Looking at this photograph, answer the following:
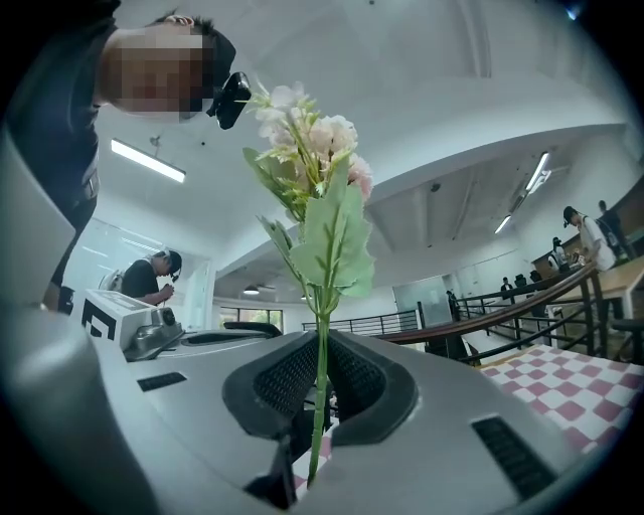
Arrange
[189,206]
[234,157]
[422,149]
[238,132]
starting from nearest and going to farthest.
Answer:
1. [422,149]
2. [238,132]
3. [234,157]
4. [189,206]

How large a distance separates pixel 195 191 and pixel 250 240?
1.75 metres

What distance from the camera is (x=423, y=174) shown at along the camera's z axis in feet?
3.62

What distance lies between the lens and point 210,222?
2.86 metres

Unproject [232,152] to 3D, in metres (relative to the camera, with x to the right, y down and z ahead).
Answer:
(-1.547, -1.765, 2.090)

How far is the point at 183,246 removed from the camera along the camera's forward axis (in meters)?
2.36

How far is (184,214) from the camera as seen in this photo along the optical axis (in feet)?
7.99

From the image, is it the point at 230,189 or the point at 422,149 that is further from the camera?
the point at 230,189

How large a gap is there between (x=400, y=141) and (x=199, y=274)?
421.3cm

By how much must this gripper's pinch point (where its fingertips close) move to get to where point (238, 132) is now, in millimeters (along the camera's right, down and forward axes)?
(-1317, -1988, 1715)

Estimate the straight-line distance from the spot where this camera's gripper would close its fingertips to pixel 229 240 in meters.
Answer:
3.41

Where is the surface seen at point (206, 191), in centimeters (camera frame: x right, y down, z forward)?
(-237.9, -130.2, 253.2)

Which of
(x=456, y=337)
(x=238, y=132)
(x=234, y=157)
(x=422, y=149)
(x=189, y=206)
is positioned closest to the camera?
(x=456, y=337)

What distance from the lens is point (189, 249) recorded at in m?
2.44

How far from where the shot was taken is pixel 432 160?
3.275 ft

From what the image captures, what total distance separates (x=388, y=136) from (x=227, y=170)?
8.835ft

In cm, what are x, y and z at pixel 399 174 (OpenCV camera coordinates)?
(65.9, -69.6, 114.0)

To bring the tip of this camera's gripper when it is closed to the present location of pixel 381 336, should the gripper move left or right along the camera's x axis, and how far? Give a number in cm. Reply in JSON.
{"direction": "right", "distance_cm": 41.8}

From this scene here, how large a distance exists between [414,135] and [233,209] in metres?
3.49

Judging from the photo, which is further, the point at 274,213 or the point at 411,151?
the point at 274,213

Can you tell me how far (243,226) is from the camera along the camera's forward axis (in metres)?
2.67

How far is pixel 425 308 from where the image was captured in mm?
4652

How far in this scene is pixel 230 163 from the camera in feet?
7.38

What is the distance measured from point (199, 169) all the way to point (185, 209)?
918 mm

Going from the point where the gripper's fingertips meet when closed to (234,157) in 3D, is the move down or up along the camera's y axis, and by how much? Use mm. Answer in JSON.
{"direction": "up", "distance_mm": 1764}

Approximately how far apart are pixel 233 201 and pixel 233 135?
1388 millimetres
